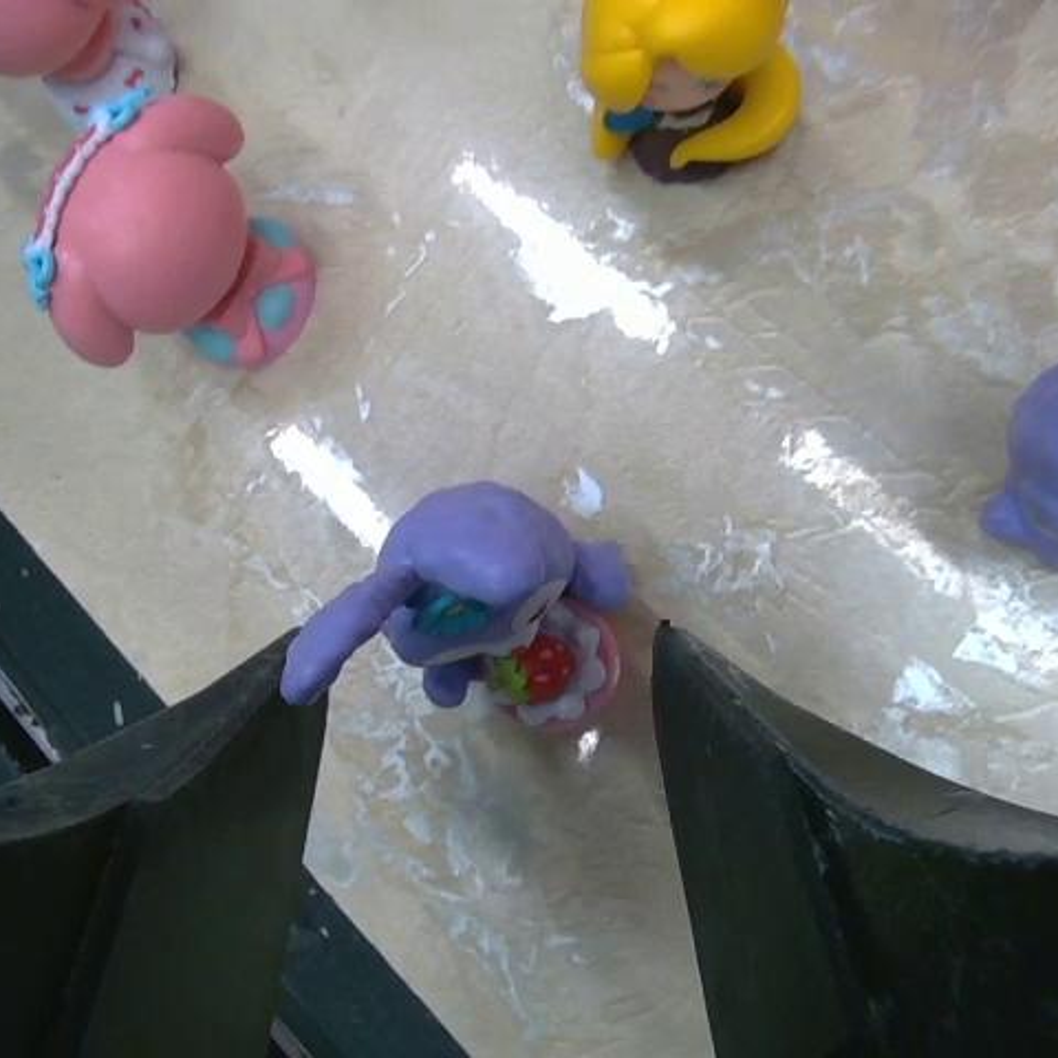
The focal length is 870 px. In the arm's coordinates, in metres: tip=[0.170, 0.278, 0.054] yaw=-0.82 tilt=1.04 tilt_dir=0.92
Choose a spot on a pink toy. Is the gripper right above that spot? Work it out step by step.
Pink toy: pixel (146, 247)
Where the gripper would land: (485, 646)
Error right in the image ≈ -0.064 m
Error up in the image ≈ 0.076 m
Image right, in the arm's axes = (cos(yaw), sin(yaw)) = (cos(-0.82), sin(-0.82)) = (0.682, -0.731)
Image up, in the arm's axes = (-sin(yaw), cos(yaw)) = (0.731, 0.682)
Move = error right * image right + error up * image up = -0.064 * (0.682, -0.731) + 0.076 * (0.731, 0.682) = (0.012, 0.099) m
New position = tip + move = (0.170, 0.278) + (0.012, 0.099) = (0.182, 0.377) m
Distance to move = sqrt(0.012^2 + 0.099^2) = 0.100 m
Lined up (within 0.02 m)? 0.100 >= 0.02, so no
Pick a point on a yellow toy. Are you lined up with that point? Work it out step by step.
Yellow toy: pixel (688, 78)
Where the gripper would land: (485, 646)
Error right in the image ≈ 0.038 m
Error up in the image ≈ 0.097 m
Image right, in the arm's axes = (cos(yaw), sin(yaw)) = (cos(-0.82), sin(-0.82)) = (0.682, -0.731)
Image up, in the arm's axes = (-sin(yaw), cos(yaw)) = (0.731, 0.682)
Move = error right * image right + error up * image up = 0.038 * (0.682, -0.731) + 0.097 * (0.731, 0.682) = (0.097, 0.038) m
New position = tip + move = (0.170, 0.278) + (0.097, 0.038) = (0.267, 0.316) m
Distance to move = sqrt(0.097^2 + 0.038^2) = 0.104 m
Lined up (within 0.02 m)? 0.104 >= 0.02, so no
